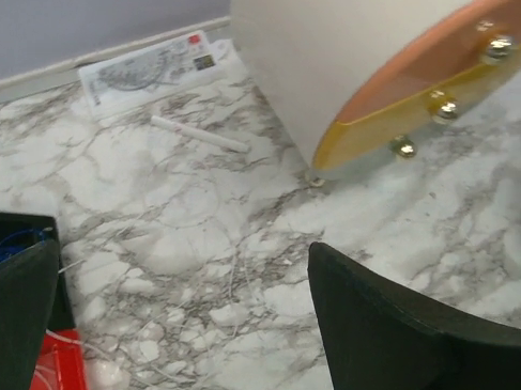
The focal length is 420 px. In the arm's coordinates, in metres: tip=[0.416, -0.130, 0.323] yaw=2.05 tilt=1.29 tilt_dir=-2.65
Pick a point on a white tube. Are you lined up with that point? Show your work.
White tube: at (194, 133)
Where the gripper would land if lowered straight down: (203, 337)
Offset right in the image ≈ -0.010 m
Offset up in the image ≈ 0.233 m
Image right, in the arm's axes = (cos(yaw), sin(yaw)) = (cos(2.05), sin(2.05)) = (-0.461, 0.887)
Image up, in the arm's axes = (-sin(yaw), cos(yaw)) = (-0.887, -0.461)
Move = offset right × image right + offset up × image up = -0.010 × (-0.461, 0.887) + 0.233 × (-0.887, -0.461) = (-0.202, -0.116) m
Goal = tip + move = (0.416, -0.130) + (-0.202, -0.116) = (0.214, -0.246) m
Length of the move = √((-0.202)² + (-0.116)²) = 0.233 m
Lined up (within 0.02 m)? 0.233 ≥ 0.02, so no
